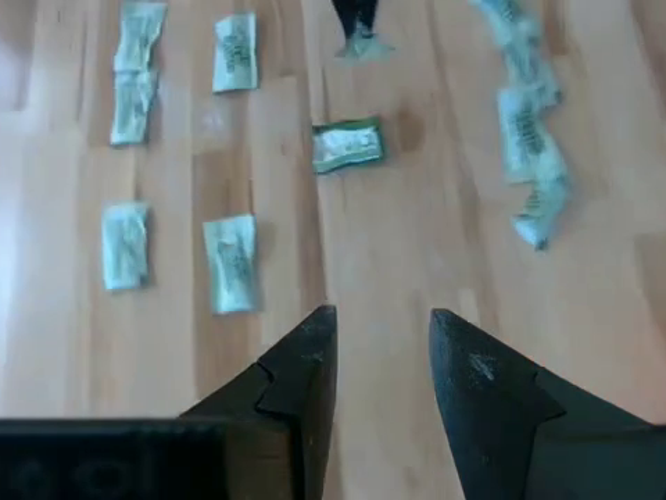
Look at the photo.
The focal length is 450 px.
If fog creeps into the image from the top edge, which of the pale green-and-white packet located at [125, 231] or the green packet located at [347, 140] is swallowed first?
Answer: the green packet
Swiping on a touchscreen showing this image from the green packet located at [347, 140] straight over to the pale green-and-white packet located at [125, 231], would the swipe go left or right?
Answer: left
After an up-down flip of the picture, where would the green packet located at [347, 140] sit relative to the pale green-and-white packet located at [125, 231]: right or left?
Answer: right
